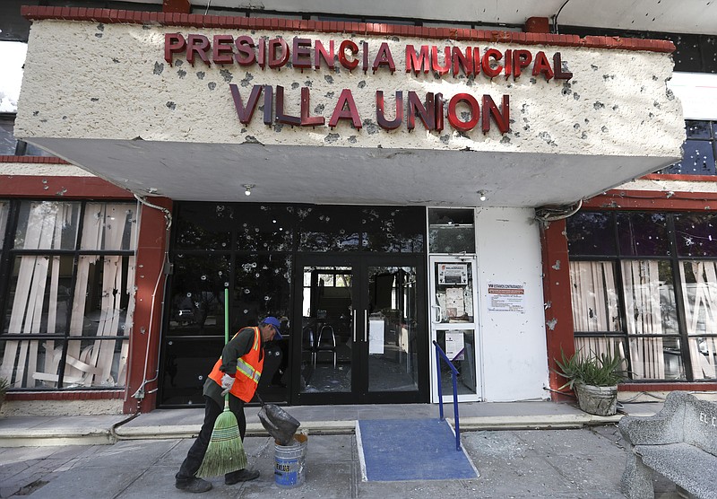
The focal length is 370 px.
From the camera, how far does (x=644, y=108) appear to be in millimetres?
4316

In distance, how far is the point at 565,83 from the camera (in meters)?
4.34

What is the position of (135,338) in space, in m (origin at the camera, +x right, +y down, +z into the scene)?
(-3.39, 1.36, 5.64)

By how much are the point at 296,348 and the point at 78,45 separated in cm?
474

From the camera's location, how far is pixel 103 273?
19.4 ft

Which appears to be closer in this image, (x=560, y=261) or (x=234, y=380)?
(x=234, y=380)

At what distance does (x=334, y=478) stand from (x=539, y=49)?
538 cm

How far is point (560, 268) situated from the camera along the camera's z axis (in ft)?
20.4

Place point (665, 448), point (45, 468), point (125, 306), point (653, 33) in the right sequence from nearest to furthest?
point (665, 448) < point (45, 468) < point (125, 306) < point (653, 33)

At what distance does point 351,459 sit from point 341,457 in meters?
0.14

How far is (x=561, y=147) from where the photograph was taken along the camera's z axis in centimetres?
417

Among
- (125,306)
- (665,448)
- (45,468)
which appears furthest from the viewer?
(125,306)

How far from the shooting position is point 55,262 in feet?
19.1

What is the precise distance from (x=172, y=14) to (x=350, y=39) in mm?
1985

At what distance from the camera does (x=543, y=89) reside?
14.2 feet

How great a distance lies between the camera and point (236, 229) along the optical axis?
618 centimetres

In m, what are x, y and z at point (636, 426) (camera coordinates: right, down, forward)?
(2.66, 1.69, 3.53)

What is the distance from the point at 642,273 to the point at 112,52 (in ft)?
27.9

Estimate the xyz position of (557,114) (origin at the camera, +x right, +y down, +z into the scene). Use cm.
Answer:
(228, -155, 425)

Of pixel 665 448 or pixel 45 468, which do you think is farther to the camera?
pixel 45 468

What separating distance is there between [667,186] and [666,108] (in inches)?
118

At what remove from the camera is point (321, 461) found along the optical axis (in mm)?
4285

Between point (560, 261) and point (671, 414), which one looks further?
point (560, 261)
